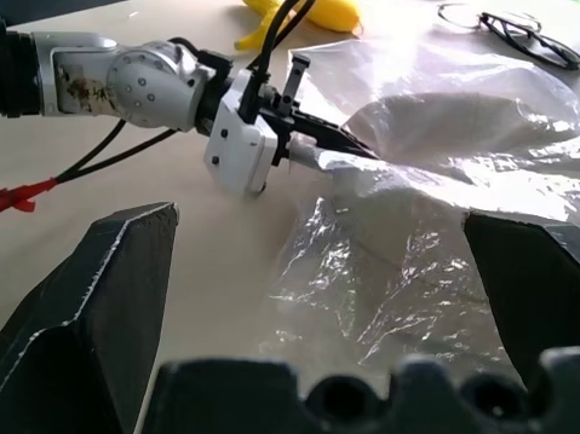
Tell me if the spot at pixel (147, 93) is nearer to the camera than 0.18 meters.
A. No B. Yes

A

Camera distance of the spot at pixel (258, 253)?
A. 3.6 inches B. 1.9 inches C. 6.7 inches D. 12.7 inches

D

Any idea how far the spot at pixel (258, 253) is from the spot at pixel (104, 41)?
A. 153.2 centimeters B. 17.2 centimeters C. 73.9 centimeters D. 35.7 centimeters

B

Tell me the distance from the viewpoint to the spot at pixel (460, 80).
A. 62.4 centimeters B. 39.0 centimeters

B

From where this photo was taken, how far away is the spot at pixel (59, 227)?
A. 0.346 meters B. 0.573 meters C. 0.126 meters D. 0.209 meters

A

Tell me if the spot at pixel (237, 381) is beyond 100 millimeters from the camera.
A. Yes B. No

B

